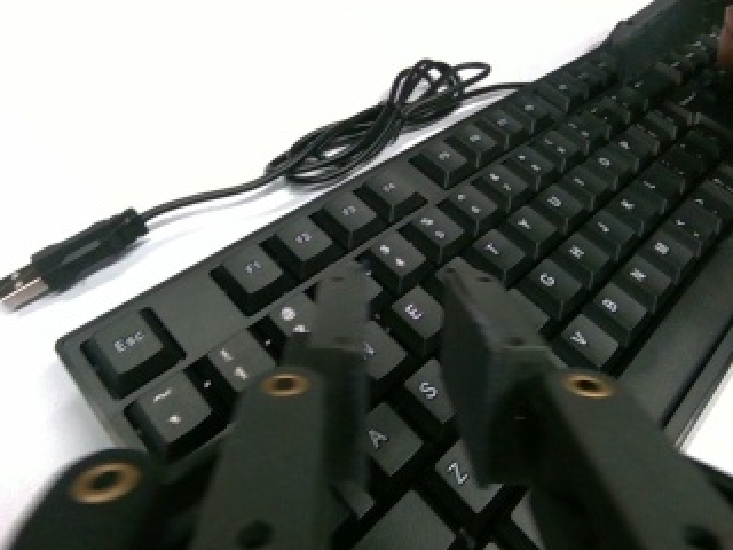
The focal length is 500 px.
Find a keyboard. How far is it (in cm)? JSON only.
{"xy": [578, 191], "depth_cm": 18.5}
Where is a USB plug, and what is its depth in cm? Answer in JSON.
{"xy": [62, 262], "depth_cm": 14.9}
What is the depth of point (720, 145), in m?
0.217
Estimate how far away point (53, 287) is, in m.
0.150
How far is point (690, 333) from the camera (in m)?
0.152
